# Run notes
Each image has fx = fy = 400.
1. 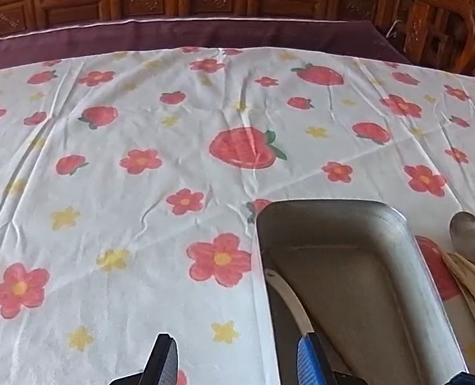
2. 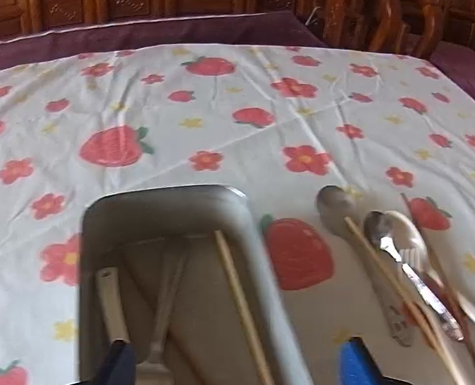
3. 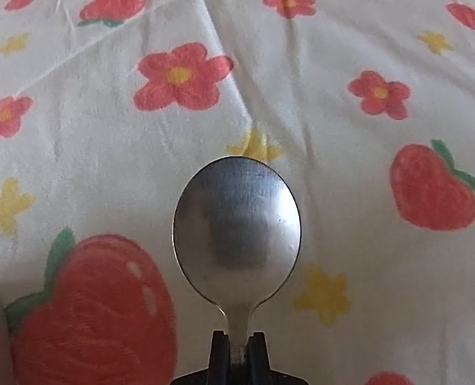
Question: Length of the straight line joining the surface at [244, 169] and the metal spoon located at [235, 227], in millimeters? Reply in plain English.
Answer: Somewhere around 20 mm.

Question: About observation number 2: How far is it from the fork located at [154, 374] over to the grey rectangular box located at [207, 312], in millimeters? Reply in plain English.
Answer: My estimate is 71 mm.

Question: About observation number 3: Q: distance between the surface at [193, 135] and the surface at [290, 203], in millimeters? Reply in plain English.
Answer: It comes to 77 mm.

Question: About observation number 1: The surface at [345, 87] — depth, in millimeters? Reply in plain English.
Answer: Looks like 582 mm.

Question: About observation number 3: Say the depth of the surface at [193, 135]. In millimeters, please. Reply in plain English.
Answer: Roughly 192 mm from the viewpoint.

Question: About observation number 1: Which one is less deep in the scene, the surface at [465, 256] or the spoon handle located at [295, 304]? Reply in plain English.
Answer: the spoon handle located at [295, 304]

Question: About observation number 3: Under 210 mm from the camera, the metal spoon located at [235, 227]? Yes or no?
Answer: Yes

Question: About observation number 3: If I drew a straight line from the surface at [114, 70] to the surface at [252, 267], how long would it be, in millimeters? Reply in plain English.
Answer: My estimate is 153 mm.

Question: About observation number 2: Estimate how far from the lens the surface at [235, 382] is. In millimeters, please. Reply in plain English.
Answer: Maybe 235 mm.

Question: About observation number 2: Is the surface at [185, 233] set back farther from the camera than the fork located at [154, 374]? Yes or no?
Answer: Yes

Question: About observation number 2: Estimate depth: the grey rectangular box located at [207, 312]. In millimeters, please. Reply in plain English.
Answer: About 274 mm.

